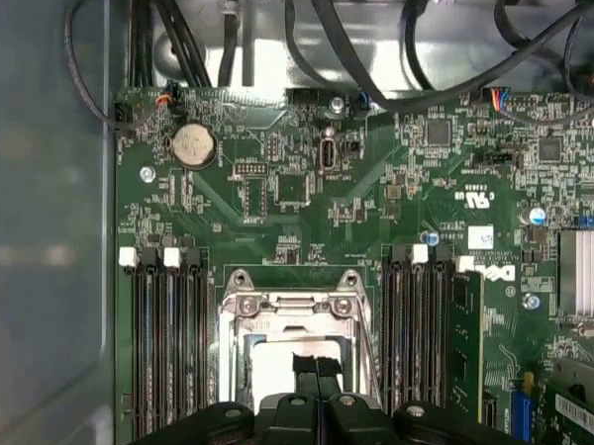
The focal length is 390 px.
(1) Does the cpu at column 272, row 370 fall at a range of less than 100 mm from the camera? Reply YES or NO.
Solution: NO
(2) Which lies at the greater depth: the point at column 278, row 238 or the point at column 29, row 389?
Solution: the point at column 278, row 238
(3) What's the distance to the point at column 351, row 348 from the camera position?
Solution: 194 mm
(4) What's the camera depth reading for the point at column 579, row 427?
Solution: 161 mm
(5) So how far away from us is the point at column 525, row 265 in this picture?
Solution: 203 mm
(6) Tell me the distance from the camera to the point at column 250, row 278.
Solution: 199 mm
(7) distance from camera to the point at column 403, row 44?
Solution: 214 mm
